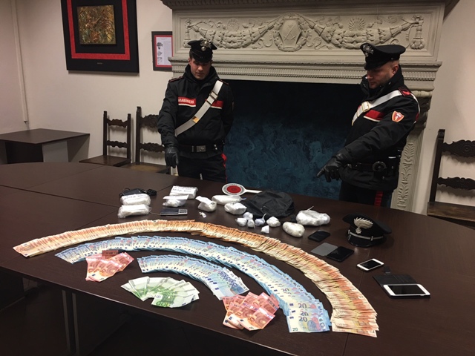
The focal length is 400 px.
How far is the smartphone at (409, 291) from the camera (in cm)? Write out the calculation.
Edges: (384, 290), (427, 290)
True size parallel to the image plane ≈ 16.8 cm
Apparent size = 427 - 384 = 43 px
Depth = focal length * true size / apparent size = 400 * 16.8 / 43 = 156.3 cm
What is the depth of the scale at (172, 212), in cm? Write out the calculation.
Edges: (160, 211), (187, 211)
True size parallel to the image plane ≈ 16.2 cm
Apparent size = 187 - 160 = 27 px
Depth = focal length * true size / apparent size = 400 * 16.2 / 27 = 240.0 cm
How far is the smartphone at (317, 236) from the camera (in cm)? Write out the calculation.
Edges: (308, 238), (330, 234)
True size parallel to the image plane ≈ 11.9 cm
Apparent size = sqrt((330 - 308)^2 + (238 - 234)^2) = 22 px
Depth = focal length * true size / apparent size = 400 * 11.9 / 22 = 216.4 cm
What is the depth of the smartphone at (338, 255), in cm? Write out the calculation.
Edges: (326, 256), (353, 250)
True size parallel to the image plane ≈ 13.4 cm
Apparent size = sqrt((353 - 326)^2 + (256 - 250)^2) = 28 px
Depth = focal length * true size / apparent size = 400 * 13.4 / 28 = 191.4 cm
